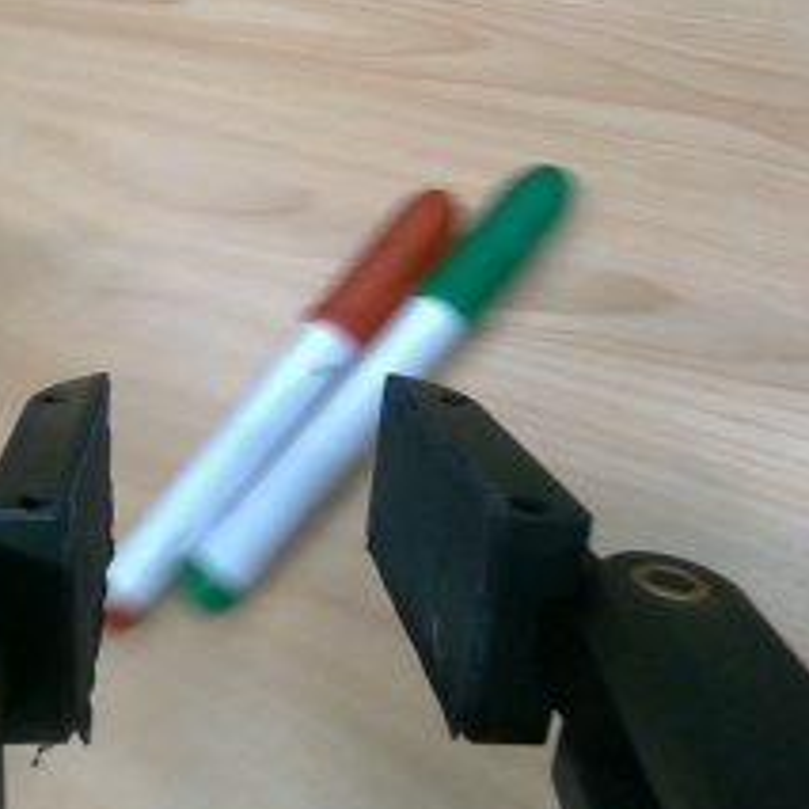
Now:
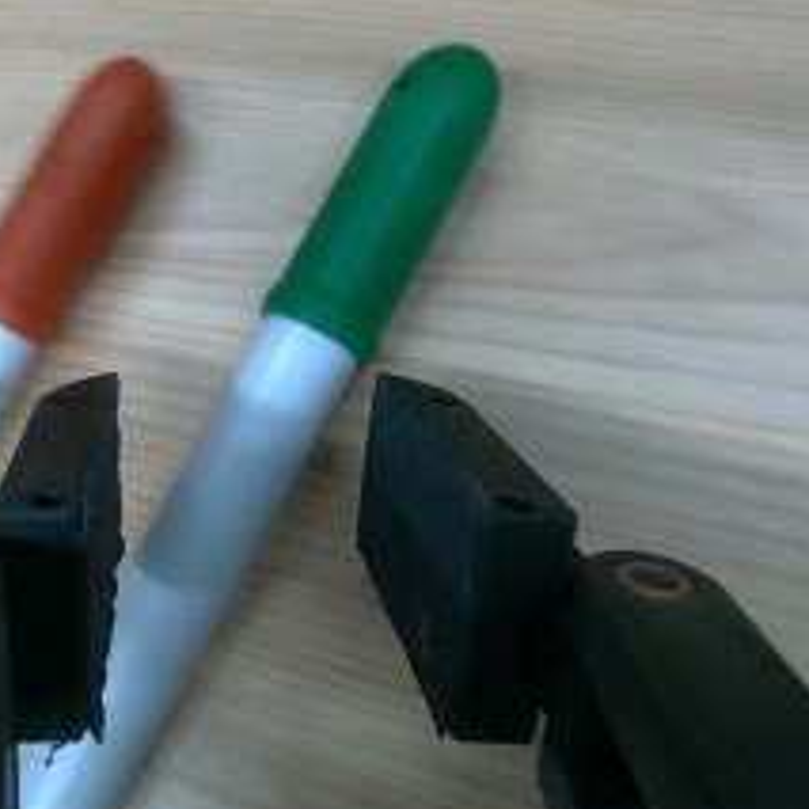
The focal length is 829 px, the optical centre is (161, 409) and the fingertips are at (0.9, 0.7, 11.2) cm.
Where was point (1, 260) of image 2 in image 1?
[353, 299]
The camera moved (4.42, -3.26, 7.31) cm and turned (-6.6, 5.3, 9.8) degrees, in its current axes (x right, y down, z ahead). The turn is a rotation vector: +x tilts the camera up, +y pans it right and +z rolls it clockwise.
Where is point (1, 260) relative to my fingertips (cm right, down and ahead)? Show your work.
Match in image 1: (353, 299)
Lens distortion: small
Without the rotation = (353, 299) rotated by (6.6, -5.3, -9.8) degrees = (248, 178)
Shift in x = 248 - 1 = 247 px
Pixels from centre = 248 - 161 = 87 px
Depth = (focal length * move right - pixels from centre * move ahead) / shift = (829 * 4.42 - 87 * 7.31) / 247 = (3664.18 - 635.97) / 247 = 3028.21 / 247 = 12.3 cm
Right of the camera = (x - centre x) * depth / focal length = (1 - 161) * 12.3 / 829 = -2.4 cm
Down from the camera = (y - centre y) * depth / focal length = (260 - 409) * 12.3 / 829 = -2.2 cm
From the fingertips = (right, down, depth) - fingertips = (-2.4, -2.2, 12.3) - (0.9, 0.7, 11.2) = (-3.3, -2.9, 1.1) cm
Is that point where the fingertips would close? no
